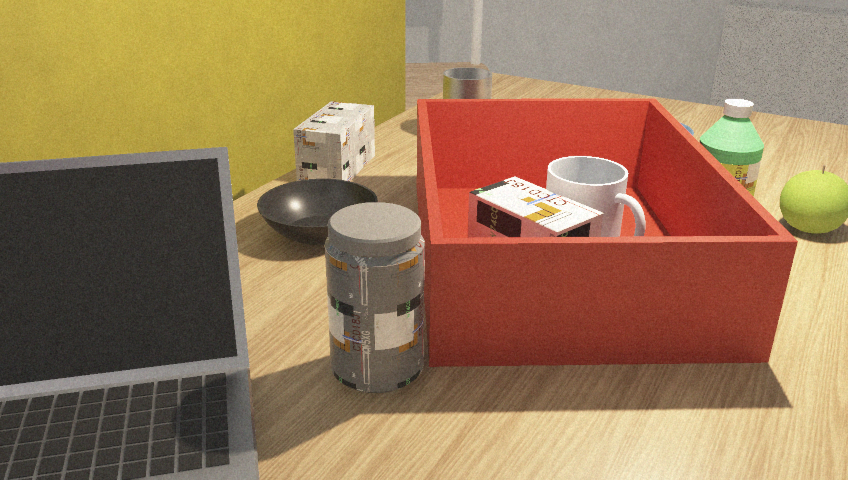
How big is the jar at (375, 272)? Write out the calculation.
Physical size ≈ 15.5 cm
Edges: (375, 202), (375, 392)
Apparent size = 392 − 202 = 190 px
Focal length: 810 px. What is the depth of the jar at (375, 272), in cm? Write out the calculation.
Depth = focal length × physical size / apparent size = 810 × 15.5 / 190 = 66.1 cm
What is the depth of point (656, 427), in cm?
63.3
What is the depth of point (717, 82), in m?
2.969
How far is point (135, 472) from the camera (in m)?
0.564
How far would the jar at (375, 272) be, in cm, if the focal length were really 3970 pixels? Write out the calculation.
Depth = focal length × physical size / apparent size = 3970 × 15.5 / 190 = 323.9 cm
